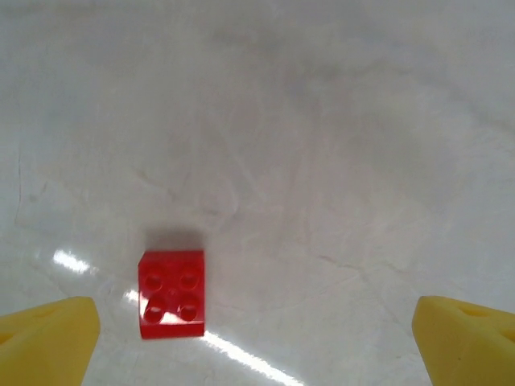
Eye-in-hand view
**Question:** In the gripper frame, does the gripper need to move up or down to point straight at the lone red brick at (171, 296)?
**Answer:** down

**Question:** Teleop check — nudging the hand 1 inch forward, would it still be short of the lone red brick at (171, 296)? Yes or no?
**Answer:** yes

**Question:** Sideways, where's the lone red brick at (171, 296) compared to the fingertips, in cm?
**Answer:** 4.0 to the left

